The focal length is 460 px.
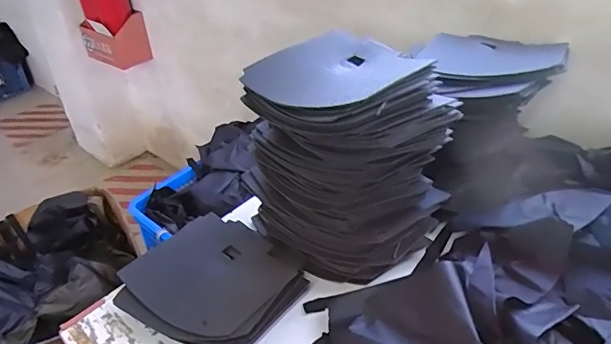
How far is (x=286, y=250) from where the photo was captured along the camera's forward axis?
711 millimetres

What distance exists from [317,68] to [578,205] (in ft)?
1.387

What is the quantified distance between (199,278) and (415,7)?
0.738m

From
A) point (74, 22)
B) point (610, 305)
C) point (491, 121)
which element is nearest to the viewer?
point (610, 305)

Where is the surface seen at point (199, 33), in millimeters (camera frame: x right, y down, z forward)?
(-386, -502, 1626)

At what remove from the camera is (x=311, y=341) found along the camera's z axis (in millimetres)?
614

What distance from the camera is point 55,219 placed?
1281 mm

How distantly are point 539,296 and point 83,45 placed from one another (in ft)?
6.413

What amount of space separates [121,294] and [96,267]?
606mm

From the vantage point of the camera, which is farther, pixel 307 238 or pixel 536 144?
pixel 536 144

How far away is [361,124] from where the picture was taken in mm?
537

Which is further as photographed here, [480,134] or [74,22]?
[74,22]

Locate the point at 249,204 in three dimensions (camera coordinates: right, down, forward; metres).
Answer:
(-0.105, 0.061, 0.848)

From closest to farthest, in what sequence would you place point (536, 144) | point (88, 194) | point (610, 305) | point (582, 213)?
point (610, 305) < point (582, 213) < point (536, 144) < point (88, 194)

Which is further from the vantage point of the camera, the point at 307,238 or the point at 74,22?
the point at 74,22

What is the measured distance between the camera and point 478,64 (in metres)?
0.758

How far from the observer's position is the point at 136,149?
2.271 m

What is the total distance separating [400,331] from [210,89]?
1301 millimetres

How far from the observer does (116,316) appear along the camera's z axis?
660 millimetres

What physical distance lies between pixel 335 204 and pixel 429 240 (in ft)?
0.607

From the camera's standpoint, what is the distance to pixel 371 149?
56.6 centimetres

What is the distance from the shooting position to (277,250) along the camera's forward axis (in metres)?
0.703

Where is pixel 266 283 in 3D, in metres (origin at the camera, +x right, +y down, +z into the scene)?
(-0.055, 0.156, 0.639)
